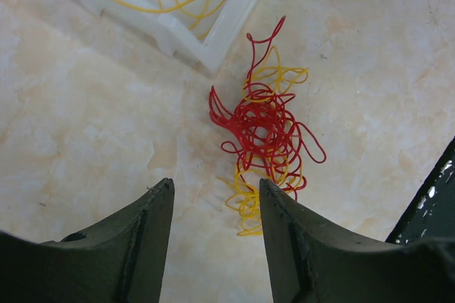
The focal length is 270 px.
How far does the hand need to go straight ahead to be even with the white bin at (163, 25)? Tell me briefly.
About 5.2 inches along the axis.
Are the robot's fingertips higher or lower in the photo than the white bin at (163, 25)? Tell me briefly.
In the photo, the robot's fingertips appear lower than the white bin at (163, 25).
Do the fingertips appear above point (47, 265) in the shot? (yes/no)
Yes.
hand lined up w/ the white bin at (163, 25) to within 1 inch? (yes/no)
No.
